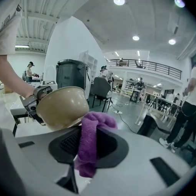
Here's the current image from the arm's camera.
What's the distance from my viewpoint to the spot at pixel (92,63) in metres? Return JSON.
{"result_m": 2.31}
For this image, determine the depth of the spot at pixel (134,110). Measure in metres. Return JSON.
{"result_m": 1.94}
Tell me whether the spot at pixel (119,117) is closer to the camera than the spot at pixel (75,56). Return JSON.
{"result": true}
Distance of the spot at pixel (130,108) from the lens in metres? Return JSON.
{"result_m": 2.06}
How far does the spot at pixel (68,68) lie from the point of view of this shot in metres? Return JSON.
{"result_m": 0.80}
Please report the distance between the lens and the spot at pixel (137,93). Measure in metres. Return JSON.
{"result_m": 3.24}
